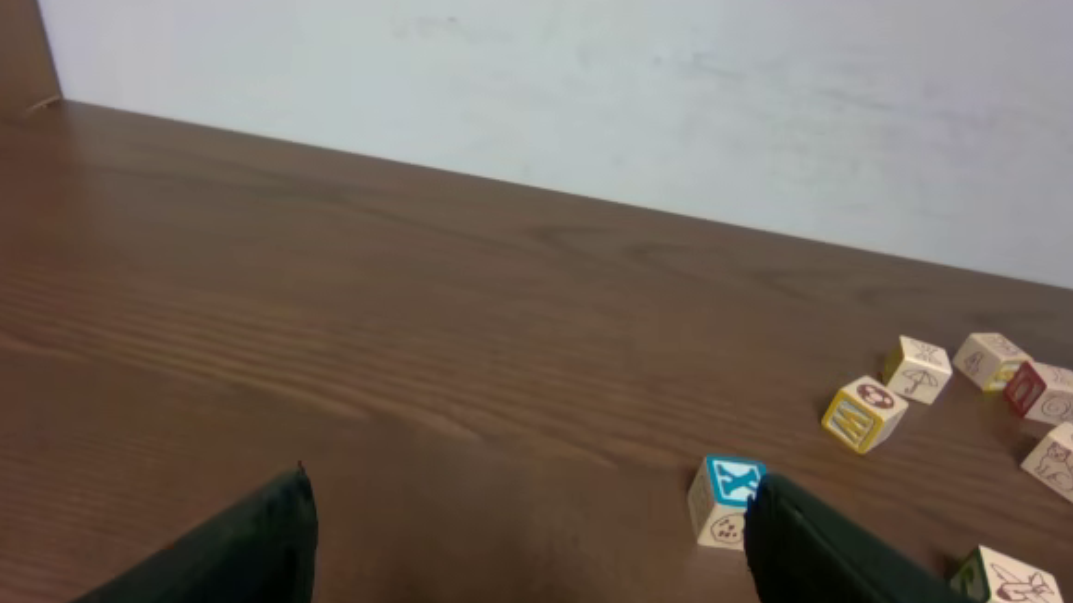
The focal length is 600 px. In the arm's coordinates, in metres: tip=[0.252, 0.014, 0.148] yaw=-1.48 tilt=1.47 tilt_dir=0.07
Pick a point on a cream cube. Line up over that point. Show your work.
Cream cube: pixel (918, 372)
Where the gripper would land: below the image
Offset right in the image ≈ 0.280 m
Offset up in the image ≈ 0.242 m
Image right, in the arm's axes = (cos(yaw), sin(yaw)) = (cos(-1.48), sin(-1.48)) = (0.091, -0.996)
Image up, in the arm's axes = (-sin(yaw), cos(yaw)) = (0.996, 0.091)
Move = offset right · image right + offset up · image up = 0.280 · (0.091, -0.996) + 0.242 · (0.996, 0.091) = (0.267, -0.257) m
Target = tip + move = (0.252, 0.014) + (0.267, -0.257) = (0.519, -0.243) m
Distance to move = √(0.267² + (-0.257)²) = 0.371 m
Lined up before the move (within 0.02 m)? 0.371 ≥ 0.02, so no
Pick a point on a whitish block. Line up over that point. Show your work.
Whitish block: pixel (727, 478)
Where the gripper would land: below the image
Offset right in the image ≈ 0.114 m
Offset up in the image ≈ 0.129 m
Image right, in the arm's axes = (cos(yaw), sin(yaw)) = (cos(-1.48), sin(-1.48)) = (0.091, -0.996)
Image up, in the arm's axes = (-sin(yaw), cos(yaw)) = (0.996, 0.091)
Move = offset right · image right + offset up · image up = 0.114 · (0.091, -0.996) + 0.129 · (0.996, 0.091) = (0.139, -0.102) m
Target = tip + move = (0.252, 0.014) + (0.139, -0.102) = (0.391, -0.088) m
Distance to move = √(0.139² + (-0.102)²) = 0.172 m
Lined up before the move (within 0.02 m)? 0.172 ≥ 0.02, so no
